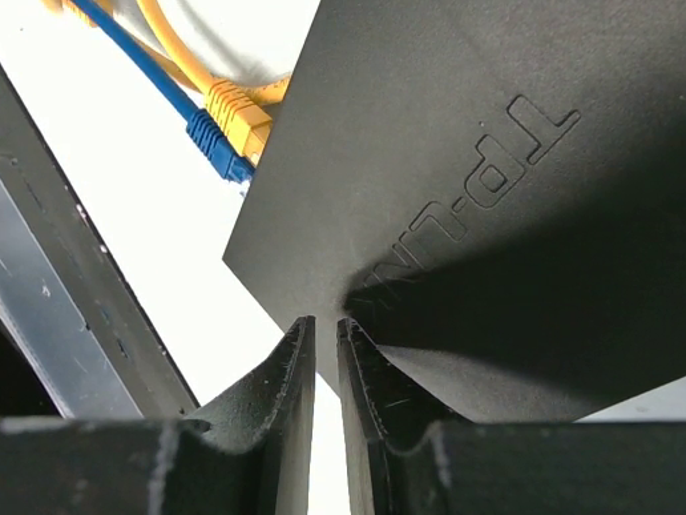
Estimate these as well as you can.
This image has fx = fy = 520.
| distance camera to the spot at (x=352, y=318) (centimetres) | 15 |
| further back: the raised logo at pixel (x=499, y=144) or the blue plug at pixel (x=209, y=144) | blue plug |
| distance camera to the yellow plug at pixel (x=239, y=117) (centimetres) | 16 |
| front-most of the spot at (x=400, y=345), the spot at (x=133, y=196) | spot at (x=400, y=345) |
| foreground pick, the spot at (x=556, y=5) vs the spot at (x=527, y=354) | spot at (x=556, y=5) |
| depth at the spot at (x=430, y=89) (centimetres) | 10 |
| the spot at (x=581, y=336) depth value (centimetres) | 10 |
